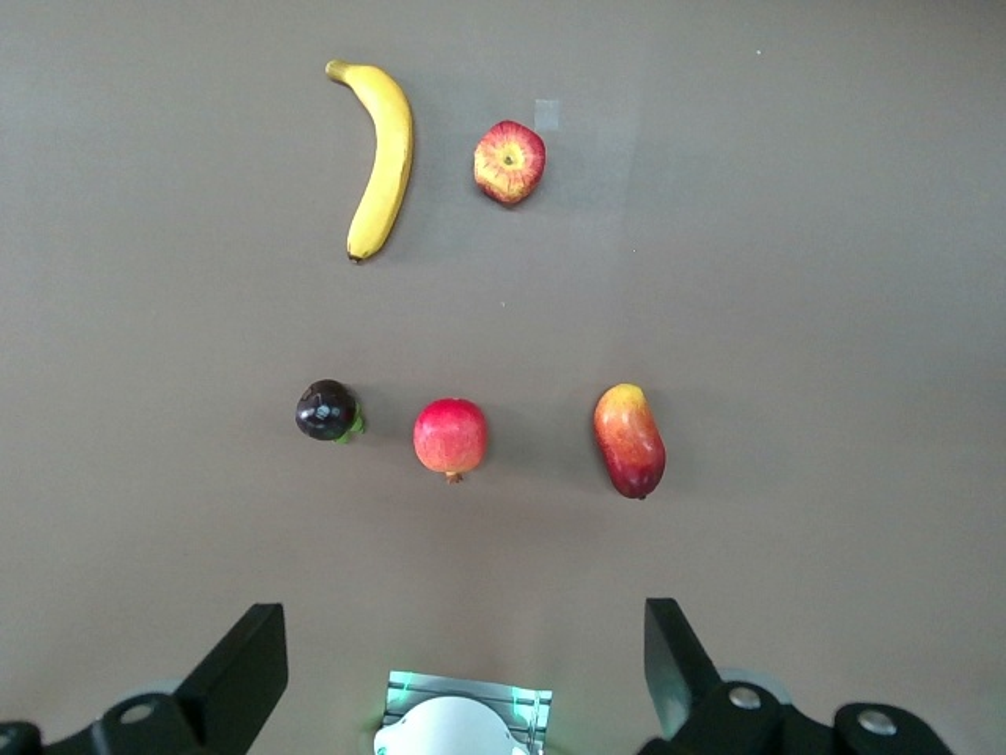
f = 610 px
Prompt: Camera directions only: what left/right, up/down and forward/back move takes the apple at (x=511, y=150) to the banana at (x=379, y=93)?
[1] right: 5.0 inches / up: 2.4 inches / forward: 0.7 inches
[2] left: 5.0 inches / up: 2.4 inches / forward: 0.7 inches
[3] right: 5.0 inches / down: 2.4 inches / forward: 0.7 inches
[4] left: 5.0 inches / down: 2.4 inches / forward: 0.7 inches
Response: [2]

Prompt: Would the robot find the apple too wide for its fingers, which open to 1 inch?
[1] Yes
[2] No
Response: [1]

